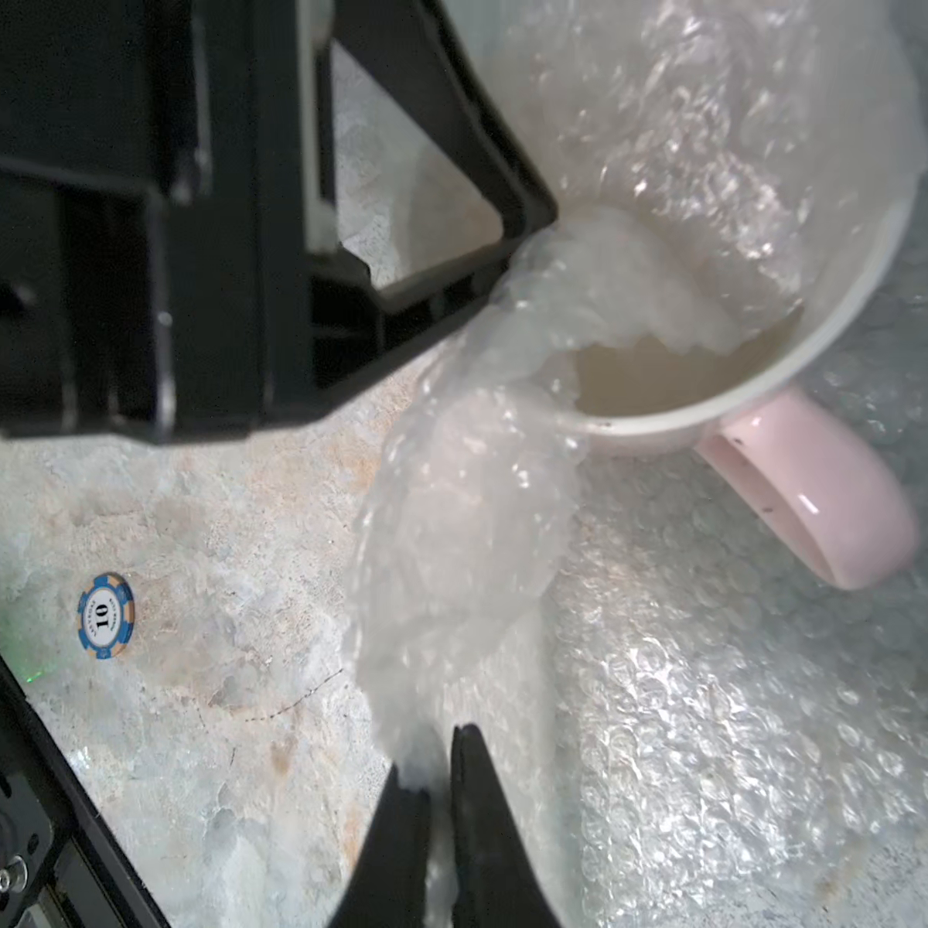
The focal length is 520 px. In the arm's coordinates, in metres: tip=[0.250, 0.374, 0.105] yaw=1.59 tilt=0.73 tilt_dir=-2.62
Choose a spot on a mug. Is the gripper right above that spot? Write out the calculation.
Mug: at (802, 469)
Spot straight below the gripper: (546, 655)
Offset right in the image ~ 0.062 m
Offset up in the image ~ 0.048 m
Image right, in the arm's axes = (cos(yaw), sin(yaw)) = (cos(1.59), sin(1.59)) = (-0.019, 1.000)
Image up, in the arm's axes = (-sin(yaw), cos(yaw)) = (-1.000, -0.019)
Move = offset right * image right + offset up * image up = 0.062 * (-0.019, 1.000) + 0.048 * (-1.000, -0.019) = (-0.049, 0.061) m
Goal = tip + move = (0.250, 0.374) + (-0.049, 0.061) = (0.201, 0.435) m
Distance to move = sqrt((-0.049)**2 + 0.061**2) = 0.078 m
Lined up (within 0.02 m)? 0.078 >= 0.02, so no
